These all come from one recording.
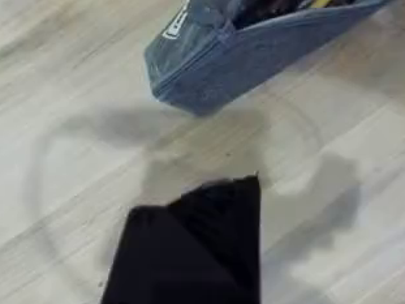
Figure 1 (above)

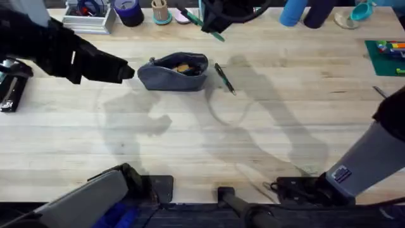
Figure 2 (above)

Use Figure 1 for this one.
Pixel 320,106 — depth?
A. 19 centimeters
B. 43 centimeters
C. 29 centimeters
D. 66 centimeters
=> B
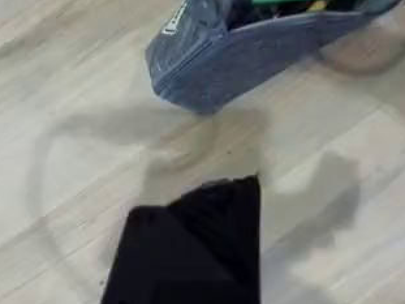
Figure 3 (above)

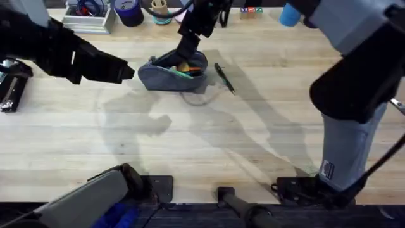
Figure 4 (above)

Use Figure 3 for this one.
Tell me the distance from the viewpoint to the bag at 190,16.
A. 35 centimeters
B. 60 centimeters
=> A
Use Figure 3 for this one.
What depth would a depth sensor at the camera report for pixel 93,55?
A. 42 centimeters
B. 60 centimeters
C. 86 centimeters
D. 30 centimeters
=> A
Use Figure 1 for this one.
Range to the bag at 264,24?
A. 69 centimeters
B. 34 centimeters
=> B
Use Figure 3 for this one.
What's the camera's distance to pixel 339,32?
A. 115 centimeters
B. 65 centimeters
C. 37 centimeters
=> C
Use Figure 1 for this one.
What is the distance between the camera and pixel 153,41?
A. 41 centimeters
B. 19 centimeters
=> A
